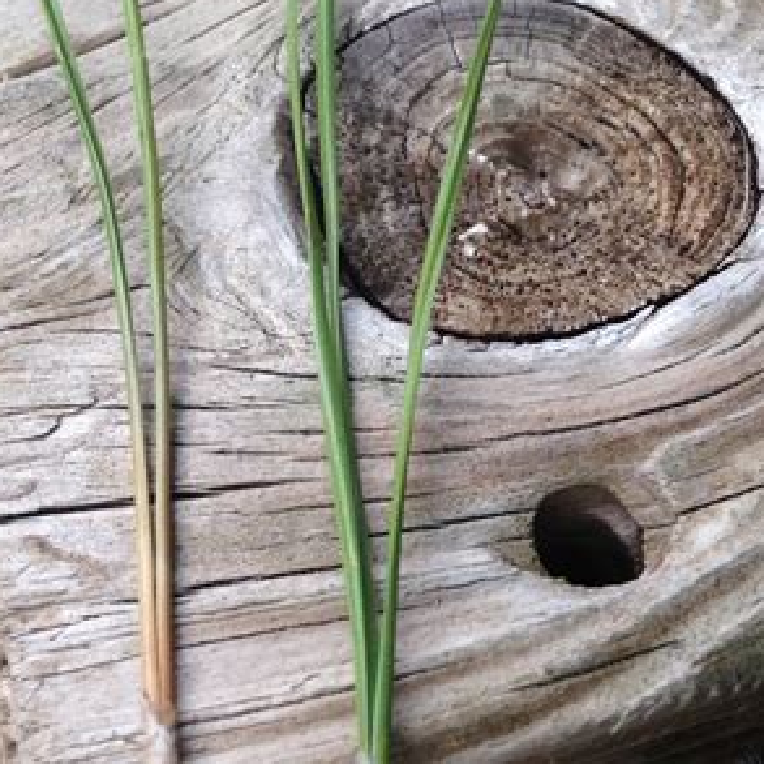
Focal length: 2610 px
**How much is the width of the small round hole at pixel (587, 535) in cm?**
1.4

**What does the round wooden knot measure across in cm?**
4.8

